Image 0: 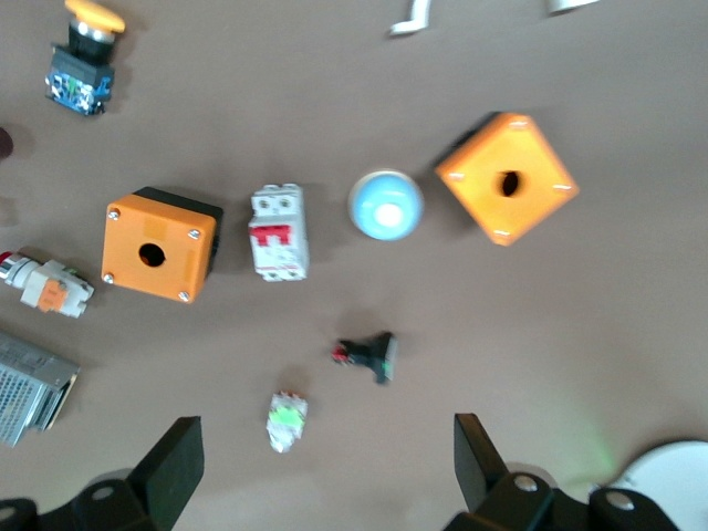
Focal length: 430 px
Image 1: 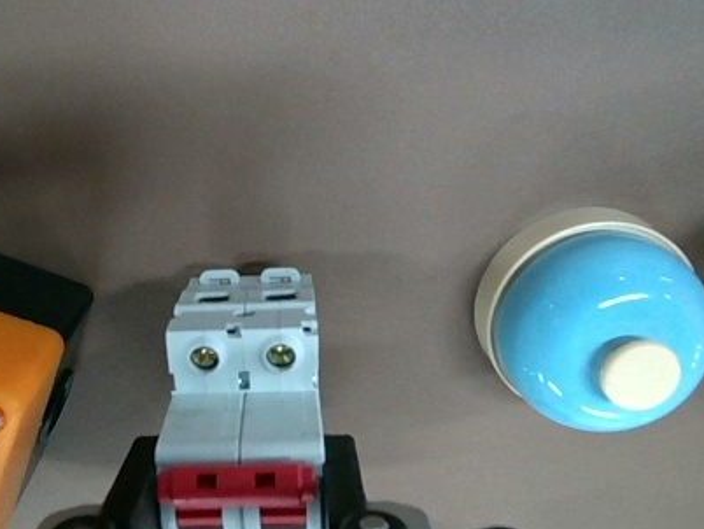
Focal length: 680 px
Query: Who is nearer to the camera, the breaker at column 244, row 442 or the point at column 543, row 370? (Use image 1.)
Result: When the breaker at column 244, row 442 and the point at column 543, row 370 are compared by distance to the camera, the closer is the breaker at column 244, row 442.
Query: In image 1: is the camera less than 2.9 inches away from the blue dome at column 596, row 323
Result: no
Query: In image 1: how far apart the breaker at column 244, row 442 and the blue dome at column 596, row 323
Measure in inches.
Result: The 3D distance between the breaker at column 244, row 442 and the blue dome at column 596, row 323 comes to 4 inches.
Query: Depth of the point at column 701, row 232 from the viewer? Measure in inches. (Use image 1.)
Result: Looking through the camera, the point at column 701, row 232 is about 8 inches away.
